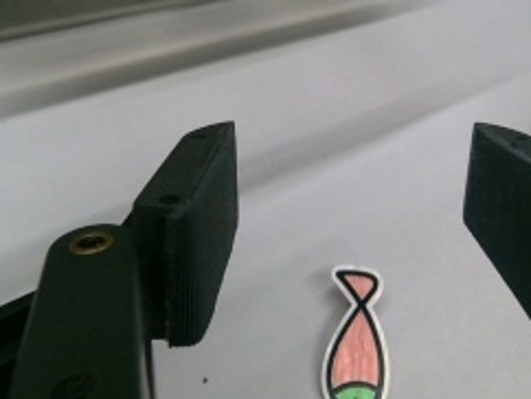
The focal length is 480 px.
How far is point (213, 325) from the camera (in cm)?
16.8
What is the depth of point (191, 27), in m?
0.24
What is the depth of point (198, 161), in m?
0.09
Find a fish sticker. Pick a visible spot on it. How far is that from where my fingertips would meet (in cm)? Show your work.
Where the fingertips would meet: pixel (363, 164), depth ≈ 11.2 cm
Fish sticker: pixel (354, 375), depth ≈ 17.0 cm
Forward = object depth − fingertip depth = 17.0 − 11.2 = 5.8 cm
Right of the fingertips ≈ 0.2 cm
Down from the fingertips ≈ 7.7 cm
Distance = √(forward² + right² + down²) = √(5.8² + 0.2² + 7.7²) = 9.6 cm
